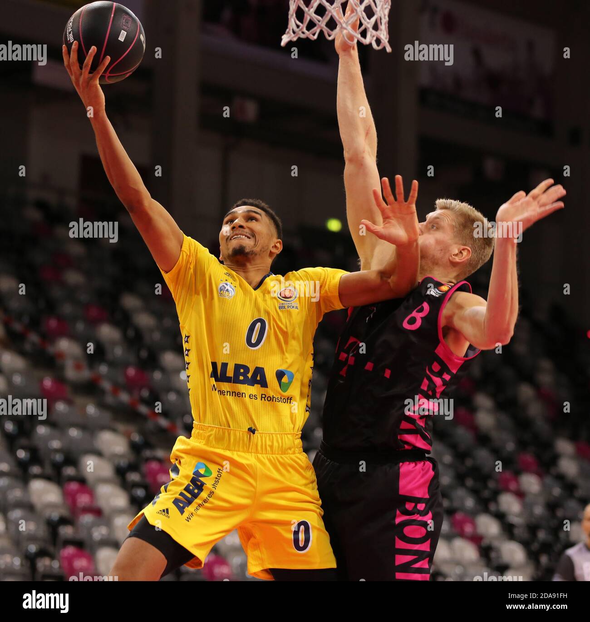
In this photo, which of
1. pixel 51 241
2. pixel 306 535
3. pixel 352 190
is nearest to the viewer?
pixel 306 535

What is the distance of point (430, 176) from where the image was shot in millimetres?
19406

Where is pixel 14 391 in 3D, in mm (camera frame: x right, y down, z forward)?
(-3037, 871, 10102)

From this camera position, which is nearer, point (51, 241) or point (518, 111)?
point (51, 241)

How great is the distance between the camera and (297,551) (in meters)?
3.84

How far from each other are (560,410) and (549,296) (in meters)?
4.13

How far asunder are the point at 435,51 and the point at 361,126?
12550 mm

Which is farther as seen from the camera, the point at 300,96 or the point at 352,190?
the point at 300,96

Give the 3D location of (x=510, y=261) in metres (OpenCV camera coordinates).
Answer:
(0.82, -0.19, 3.55)

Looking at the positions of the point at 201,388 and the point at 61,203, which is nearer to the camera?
the point at 201,388

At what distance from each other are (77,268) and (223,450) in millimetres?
9599

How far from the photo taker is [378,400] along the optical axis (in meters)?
4.00

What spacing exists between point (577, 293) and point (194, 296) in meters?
14.9

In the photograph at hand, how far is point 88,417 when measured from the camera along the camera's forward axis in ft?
34.0

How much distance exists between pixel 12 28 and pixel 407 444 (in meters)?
10.9

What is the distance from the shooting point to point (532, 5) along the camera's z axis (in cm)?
1873

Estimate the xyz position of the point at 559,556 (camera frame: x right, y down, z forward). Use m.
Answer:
(3.18, 2.95, 11.22)

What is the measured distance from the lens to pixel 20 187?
1517 cm

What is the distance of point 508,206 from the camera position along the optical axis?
361 cm

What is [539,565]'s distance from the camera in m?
11.0

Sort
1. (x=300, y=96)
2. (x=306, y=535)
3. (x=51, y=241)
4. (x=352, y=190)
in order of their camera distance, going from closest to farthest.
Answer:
(x=306, y=535) < (x=352, y=190) < (x=51, y=241) < (x=300, y=96)

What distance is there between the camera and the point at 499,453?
1330 cm

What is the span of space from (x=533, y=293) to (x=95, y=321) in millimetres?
10087
